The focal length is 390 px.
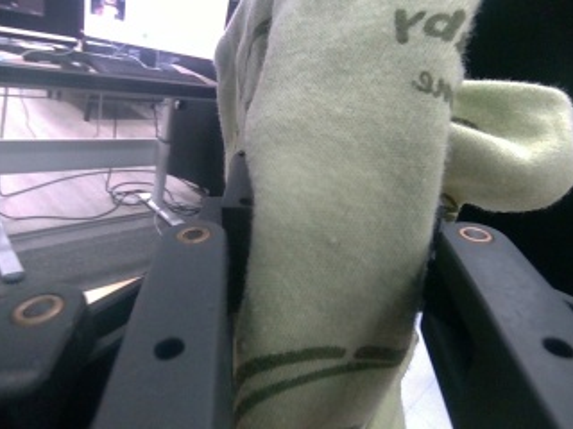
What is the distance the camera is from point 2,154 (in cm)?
150.1

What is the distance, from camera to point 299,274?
77 millimetres

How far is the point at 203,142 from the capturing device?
2.139 meters

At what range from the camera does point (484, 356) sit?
0.204ft

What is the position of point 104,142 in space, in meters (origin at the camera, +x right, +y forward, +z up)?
(-0.852, 1.814, 0.340)

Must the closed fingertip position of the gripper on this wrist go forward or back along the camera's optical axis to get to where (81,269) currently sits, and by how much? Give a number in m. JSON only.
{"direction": "forward", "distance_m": 1.426}

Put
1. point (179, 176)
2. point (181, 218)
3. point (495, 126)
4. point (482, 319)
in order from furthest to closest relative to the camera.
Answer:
point (179, 176) > point (181, 218) > point (495, 126) > point (482, 319)

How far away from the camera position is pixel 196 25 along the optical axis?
1.747m

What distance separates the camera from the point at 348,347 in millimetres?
79

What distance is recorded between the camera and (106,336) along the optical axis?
2.84 inches

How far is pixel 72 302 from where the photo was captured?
64mm

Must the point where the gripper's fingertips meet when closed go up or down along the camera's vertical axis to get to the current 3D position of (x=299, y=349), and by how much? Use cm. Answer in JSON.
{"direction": "down", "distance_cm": 3.2}

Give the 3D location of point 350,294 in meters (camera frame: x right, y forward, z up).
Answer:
(0.013, 0.077, -0.016)

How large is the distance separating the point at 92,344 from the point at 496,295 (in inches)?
2.73

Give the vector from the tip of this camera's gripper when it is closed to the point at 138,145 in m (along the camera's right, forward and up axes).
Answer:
(-0.752, 1.855, 0.345)

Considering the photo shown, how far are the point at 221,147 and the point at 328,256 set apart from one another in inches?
80.36

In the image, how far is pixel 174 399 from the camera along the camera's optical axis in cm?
4.7

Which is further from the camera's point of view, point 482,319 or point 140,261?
point 140,261

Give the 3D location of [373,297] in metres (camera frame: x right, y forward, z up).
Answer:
(0.018, 0.078, -0.017)

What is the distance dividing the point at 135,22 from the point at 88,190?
3.047ft

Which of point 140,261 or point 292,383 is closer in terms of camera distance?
point 292,383

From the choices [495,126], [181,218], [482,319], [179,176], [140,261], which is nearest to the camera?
[482,319]

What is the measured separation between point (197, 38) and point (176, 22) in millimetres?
111

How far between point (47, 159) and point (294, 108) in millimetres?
1879

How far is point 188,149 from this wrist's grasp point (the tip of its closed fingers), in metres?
2.254

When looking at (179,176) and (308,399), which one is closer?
(308,399)

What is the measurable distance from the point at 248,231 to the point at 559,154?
0.077 m
